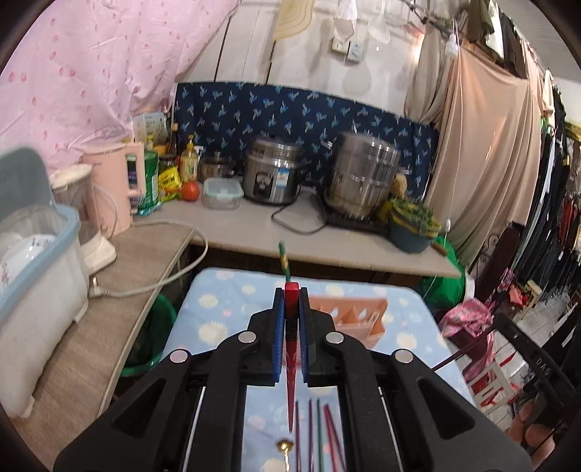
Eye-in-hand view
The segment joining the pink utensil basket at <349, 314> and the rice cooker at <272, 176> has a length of 611 millimetres.
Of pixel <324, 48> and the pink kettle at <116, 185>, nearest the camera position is the pink kettle at <116, 185>.
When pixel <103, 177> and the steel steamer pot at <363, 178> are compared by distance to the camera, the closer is pixel <103, 177>.
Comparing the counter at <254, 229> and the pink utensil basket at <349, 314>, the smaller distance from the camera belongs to the pink utensil basket.
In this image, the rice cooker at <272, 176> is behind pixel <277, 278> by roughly 231 millimetres.
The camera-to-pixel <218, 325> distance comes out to 429 millimetres.
